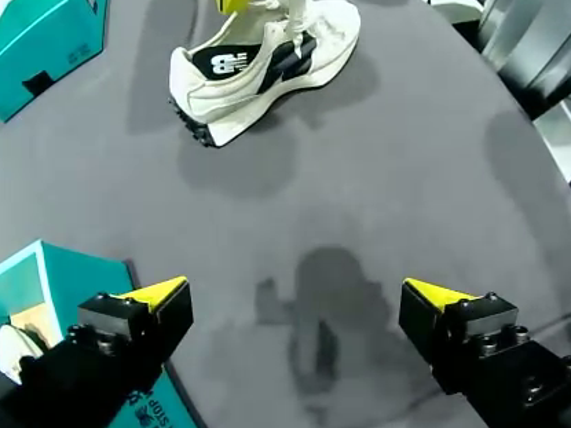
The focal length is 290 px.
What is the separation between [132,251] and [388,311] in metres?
0.296

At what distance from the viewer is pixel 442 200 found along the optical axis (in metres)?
0.310

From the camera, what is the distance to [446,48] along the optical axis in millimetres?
369

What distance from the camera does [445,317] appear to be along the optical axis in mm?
75

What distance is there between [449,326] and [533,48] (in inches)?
31.70

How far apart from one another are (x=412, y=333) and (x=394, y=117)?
31.0cm

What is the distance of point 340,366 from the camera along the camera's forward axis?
10.73 inches

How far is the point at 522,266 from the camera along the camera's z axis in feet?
0.920

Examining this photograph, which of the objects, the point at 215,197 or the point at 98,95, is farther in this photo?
the point at 98,95

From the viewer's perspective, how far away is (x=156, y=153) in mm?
343

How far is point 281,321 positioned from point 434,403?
0.677ft

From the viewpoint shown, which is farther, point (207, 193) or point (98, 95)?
point (98, 95)

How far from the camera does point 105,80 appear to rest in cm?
38.4

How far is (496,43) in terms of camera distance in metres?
0.520

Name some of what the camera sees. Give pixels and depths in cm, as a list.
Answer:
- sneaker [271,57]: 27.3 cm

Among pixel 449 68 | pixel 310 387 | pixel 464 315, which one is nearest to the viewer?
pixel 464 315

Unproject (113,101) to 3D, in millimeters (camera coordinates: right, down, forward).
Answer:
(-272, -164, 371)

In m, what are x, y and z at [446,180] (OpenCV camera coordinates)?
(0.196, -0.036, 0.315)
